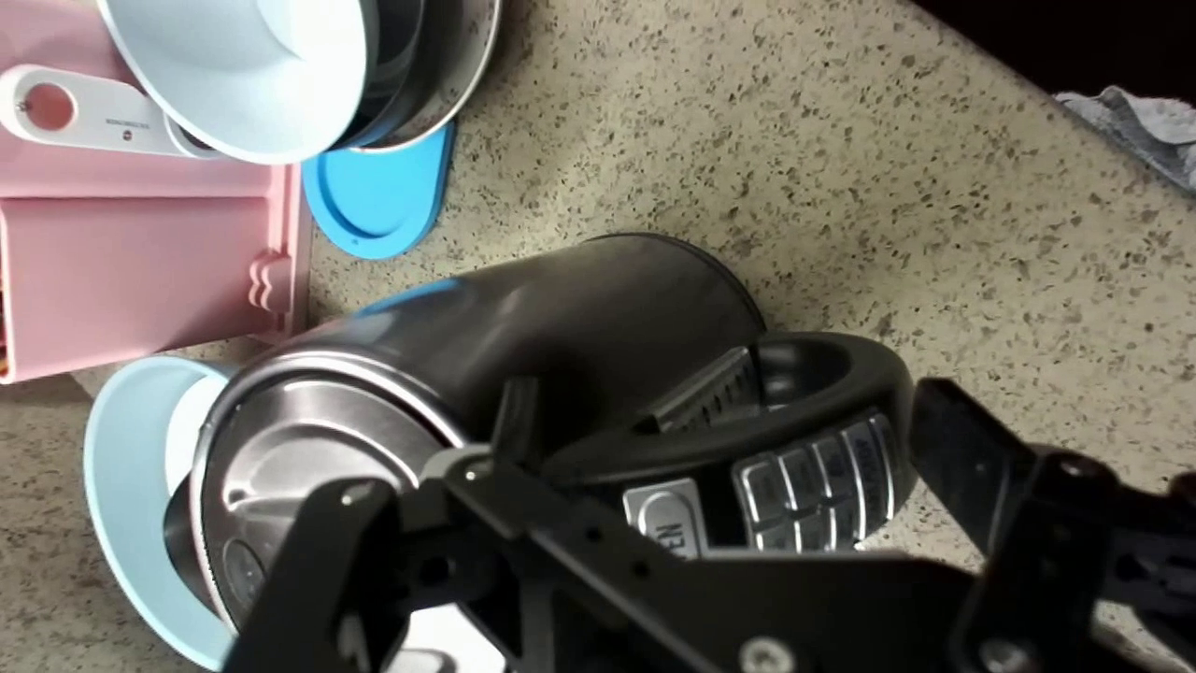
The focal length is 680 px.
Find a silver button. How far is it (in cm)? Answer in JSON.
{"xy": [761, 482], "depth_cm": 15.6}
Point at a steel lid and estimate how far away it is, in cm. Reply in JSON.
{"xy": [318, 431], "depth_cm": 18.6}
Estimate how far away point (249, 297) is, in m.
0.47
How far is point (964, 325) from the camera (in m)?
0.33
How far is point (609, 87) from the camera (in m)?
0.38
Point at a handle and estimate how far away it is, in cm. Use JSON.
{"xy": [64, 108], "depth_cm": 33.0}
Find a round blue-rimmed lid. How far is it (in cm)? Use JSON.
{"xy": [376, 193], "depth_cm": 44.2}
